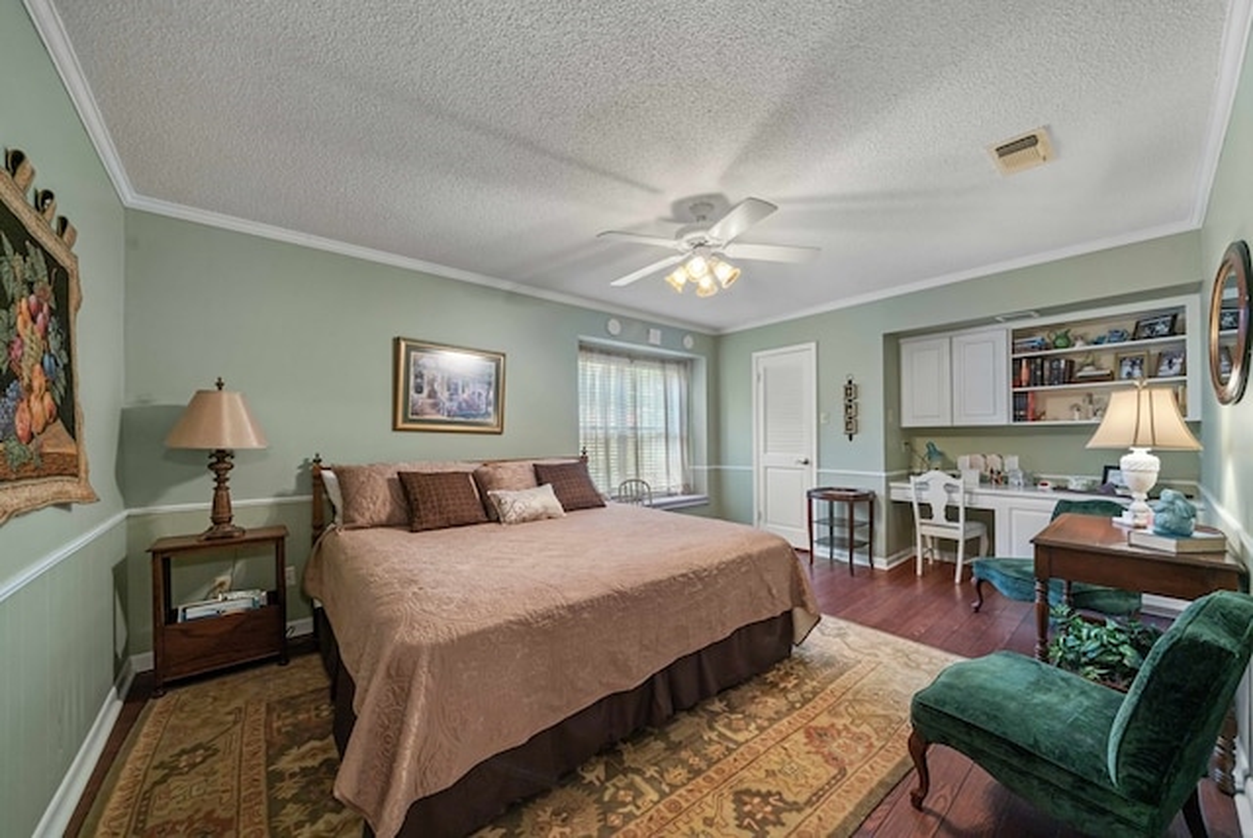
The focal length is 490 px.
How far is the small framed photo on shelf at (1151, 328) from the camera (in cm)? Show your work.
Opposite edges: (1132, 330), (1176, 324)
Actual size ≈ 31.6 cm
Size in the image = √((1176 − 1132)² + (330 − 324)²) = 44 px
Depth = focal length × actual size ÷ size in the image = 490 × 31.6 ÷ 44 = 351.9 cm
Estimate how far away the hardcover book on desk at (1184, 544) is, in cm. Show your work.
Opposite edges: (1128, 542), (1227, 540)
Actual size ≈ 38.7 cm
Size in the image = √((1227 − 1128)² + (542 − 540)²) = 99 px
Depth = focal length × actual size ÷ size in the image = 490 × 38.7 ÷ 99 = 191.5 cm
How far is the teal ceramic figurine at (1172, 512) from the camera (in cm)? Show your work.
Opposite edges: (1171, 488), (1171, 537)
Actual size ≈ 19.7 cm
Size in the image = 537 − 488 = 49 px
Depth = focal length × actual size ÷ size in the image = 490 × 19.7 ÷ 49 = 197.0 cm
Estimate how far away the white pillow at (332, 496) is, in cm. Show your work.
Opposite edges: (326, 468), (340, 525)
Actual size ≈ 35.6 cm
Size in the image = √((340 − 326)² + (525 − 468)²) = 59 px
Depth = focal length × actual size ÷ size in the image = 490 × 35.6 ÷ 59 = 295.7 cm
